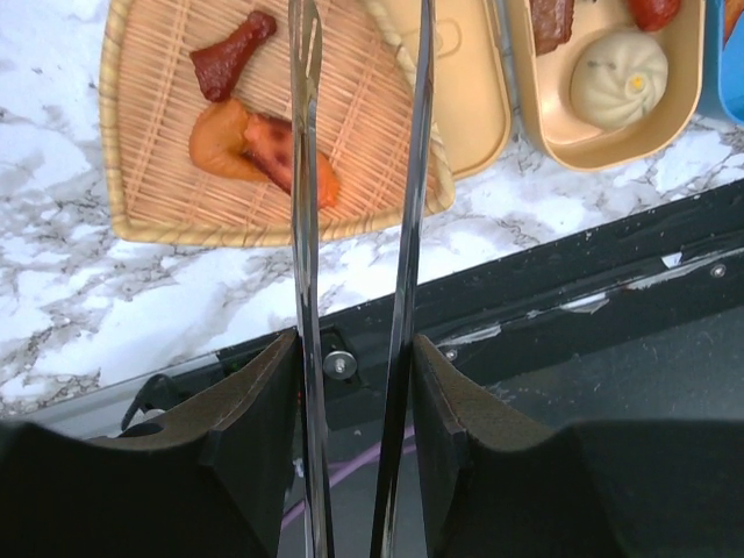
**Which way could the tan lid slide in the image and risk hitting the dark red drumstick, left or right?
a) right
b) left**
b

**If a robot sorting these two by position mixed up its rule and ordered them left-to-right instead of right-to-left, which comes first, the beige bun or the tan lid?
a) the tan lid
b) the beige bun**
a

**From the wrist camera's view, if the gripper slides right, is it moving toward or away from the beige bun?
a) toward
b) away from**
a

